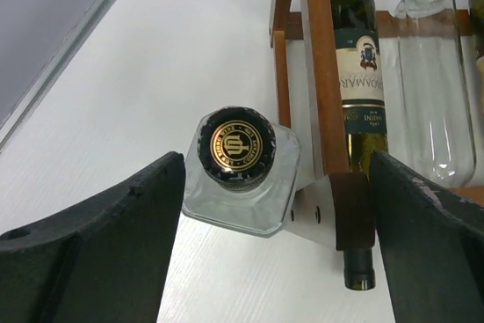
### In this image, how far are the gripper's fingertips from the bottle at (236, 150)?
2.2 centimeters.

